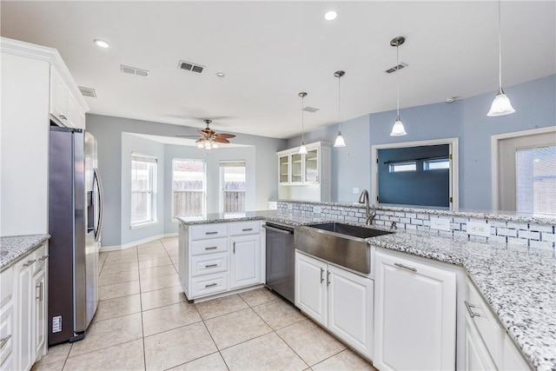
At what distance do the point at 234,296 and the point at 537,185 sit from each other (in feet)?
13.7

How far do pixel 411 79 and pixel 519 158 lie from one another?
74.7 inches

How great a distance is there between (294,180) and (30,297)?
16.7 ft

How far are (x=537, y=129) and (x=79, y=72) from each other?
5.71 metres

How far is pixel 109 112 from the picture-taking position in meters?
4.42

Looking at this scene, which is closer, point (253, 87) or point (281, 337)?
point (281, 337)

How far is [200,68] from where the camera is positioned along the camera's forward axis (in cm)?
276

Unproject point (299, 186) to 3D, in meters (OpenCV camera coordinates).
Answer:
(0.58, 0.02, 6.49)

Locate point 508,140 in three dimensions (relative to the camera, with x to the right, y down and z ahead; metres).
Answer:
(3.25, -0.64, 3.36)

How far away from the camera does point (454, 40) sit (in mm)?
2240

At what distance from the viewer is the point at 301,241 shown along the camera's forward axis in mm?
2322

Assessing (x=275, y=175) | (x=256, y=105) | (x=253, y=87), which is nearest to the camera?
(x=253, y=87)

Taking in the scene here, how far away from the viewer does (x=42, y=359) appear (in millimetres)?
1790

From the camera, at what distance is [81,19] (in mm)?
1952

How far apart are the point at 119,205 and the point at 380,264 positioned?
4.98 m

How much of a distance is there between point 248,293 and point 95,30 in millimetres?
3067

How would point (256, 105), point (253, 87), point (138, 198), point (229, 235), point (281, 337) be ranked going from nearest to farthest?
point (281, 337), point (229, 235), point (253, 87), point (256, 105), point (138, 198)

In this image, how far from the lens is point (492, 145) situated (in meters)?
3.45

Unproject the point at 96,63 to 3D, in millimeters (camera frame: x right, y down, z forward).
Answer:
(-2002, -1344, 2639)

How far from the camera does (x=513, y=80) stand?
10.2ft

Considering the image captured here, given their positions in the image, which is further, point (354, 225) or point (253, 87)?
point (253, 87)

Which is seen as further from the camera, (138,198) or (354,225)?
(138,198)

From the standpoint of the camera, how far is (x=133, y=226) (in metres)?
5.06
